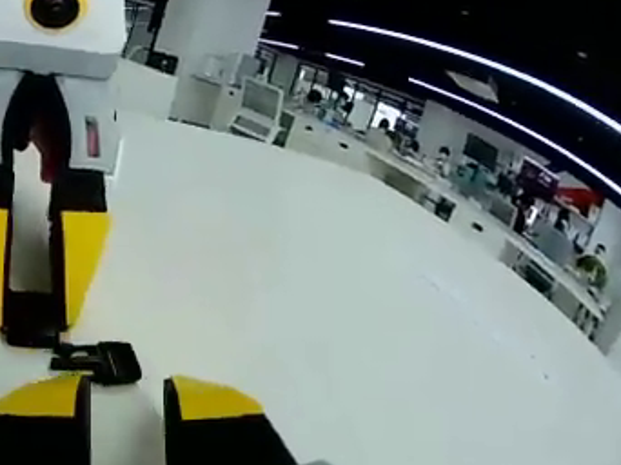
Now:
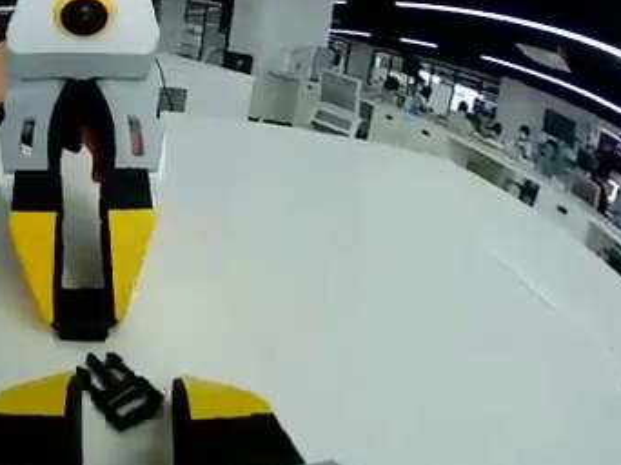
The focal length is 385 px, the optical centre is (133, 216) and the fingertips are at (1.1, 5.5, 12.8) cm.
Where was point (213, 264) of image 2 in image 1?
[162, 265]
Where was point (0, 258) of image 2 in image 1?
out of view
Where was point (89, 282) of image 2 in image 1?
[37, 285]
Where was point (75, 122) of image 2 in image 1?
[30, 117]
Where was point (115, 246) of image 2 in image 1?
[68, 249]
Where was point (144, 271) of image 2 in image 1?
[97, 277]
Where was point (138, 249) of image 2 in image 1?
[92, 254]
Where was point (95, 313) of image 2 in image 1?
[44, 318]
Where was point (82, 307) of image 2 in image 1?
[31, 312]
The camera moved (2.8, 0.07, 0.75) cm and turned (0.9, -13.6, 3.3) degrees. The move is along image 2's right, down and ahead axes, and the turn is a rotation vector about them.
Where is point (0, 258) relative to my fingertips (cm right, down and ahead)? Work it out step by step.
Match in image 1: out of view, so can't triangulate
Estimated depth ≈ 22.9 cm
Right of the camera ≈ -8.2 cm
Down from the camera ≈ 2.6 cm
Offset = (right, down, depth) - fingertips = (-8.2, 2.6, 22.9) - (1.1, 5.5, 12.8) = (-9.3, -2.9, 10.1) cm
Would closing now pinch that exact spot? no
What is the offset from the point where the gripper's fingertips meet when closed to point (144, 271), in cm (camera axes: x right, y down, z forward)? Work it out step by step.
Match in image 1: (97, 277)
Lens distortion: small
With the camera's turn undone = (97, 277) rotated by (-0.9, 13.6, -3.3) degrees = (193, 283)
Disparity in x = 193 - 144 = 49 px
Pixels from centre = 193 - 133 = 60 px
Depth = (focal length * move right - pixels from centre * move ahead) / disparity = (385 * 2.8 - 60 * 0.75) / 49 = (1078 - 45) / 49 = 1033 / 49 = 21.1 cm
Right of the camera = (x - centre x) * depth / focal length = (144 - 133) * 21.1 / 385 = 0.6 cm
Down from the camera = (y - centre y) * depth / focal length = (271 - 216) * 21.1 / 385 = 3.0 cm
Offset = (right, down, depth) - fingertips = (0.6, 3.0, 21.1) - (1.1, 5.5, 12.8) = (-0.5, -2.5, 8.3) cm
Would closing now pinch that exact spot? no
